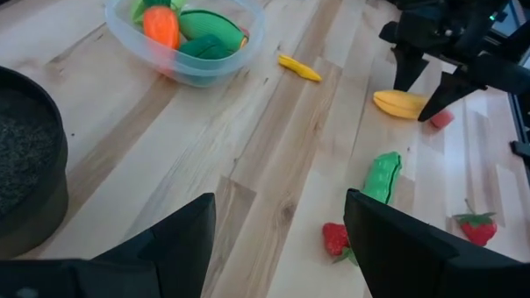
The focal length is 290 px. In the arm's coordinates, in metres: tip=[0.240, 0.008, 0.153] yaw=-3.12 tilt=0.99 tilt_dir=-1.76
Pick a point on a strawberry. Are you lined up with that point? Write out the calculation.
Strawberry: pixel (478, 225)
Going straight down, the gripper lands at: (206, 282)
Gap right in the picture ≈ 0.296 m
Gap up in the picture ≈ 0.068 m
Picture right, in the arm's axes = (cos(yaw), sin(yaw)) = (cos(-3.12), sin(-3.12)) = (-1.000, -0.022)
Picture up, in the arm's axes = (-sin(yaw), cos(yaw)) = (0.022, -1.000)
Move = gap right · picture right + gap up · picture up = 0.296 · (-1.000, -0.022) + 0.068 · (0.022, -1.000) = (-0.295, -0.075) m
Target = tip + move = (0.240, 0.008) + (-0.295, -0.075) = (-0.055, -0.067) m
Length of the move = √((-0.295)² + (-0.075)²) = 0.304 m
Lined up (within 0.02 m)? 0.304 ≥ 0.02, so no
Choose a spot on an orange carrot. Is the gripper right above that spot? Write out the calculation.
Orange carrot: pixel (160, 17)
Going straight down, the gripper lands at: (206, 282)
Gap right in the picture ≈ -0.086 m
Gap up in the picture ≈ 0.257 m
Picture right, in the arm's axes = (cos(yaw), sin(yaw)) = (cos(-3.12), sin(-3.12)) = (-1.000, -0.022)
Picture up, in the arm's axes = (-sin(yaw), cos(yaw)) = (0.022, -1.000)
Move = gap right · picture right + gap up · picture up = -0.086 · (-1.000, -0.022) + 0.257 · (0.022, -1.000) = (0.092, -0.255) m
Target = tip + move = (0.240, 0.008) + (0.092, -0.255) = (0.332, -0.247) m
Length of the move = √(0.092² + (-0.255)²) = 0.271 m
Lined up (within 0.02 m)? 0.271 ≥ 0.02, so no
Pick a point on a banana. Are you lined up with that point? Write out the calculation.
Banana: pixel (402, 103)
Going straight down, the gripper lands at: (206, 282)
Gap right in the picture ≈ 0.244 m
Gap up in the picture ≈ 0.235 m
Picture right, in the arm's axes = (cos(yaw), sin(yaw)) = (cos(-3.12), sin(-3.12)) = (-1.000, -0.022)
Picture up, in the arm's axes = (-sin(yaw), cos(yaw)) = (0.022, -1.000)
Move = gap right · picture right + gap up · picture up = 0.244 · (-1.000, -0.022) + 0.235 · (0.022, -1.000) = (-0.239, -0.240) m
Target = tip + move = (0.240, 0.008) + (-0.239, -0.240) = (0.001, -0.232) m
Length of the move = √((-0.239)² + (-0.240)²) = 0.339 m
Lined up (within 0.02 m)? 0.339 ≥ 0.02, so no
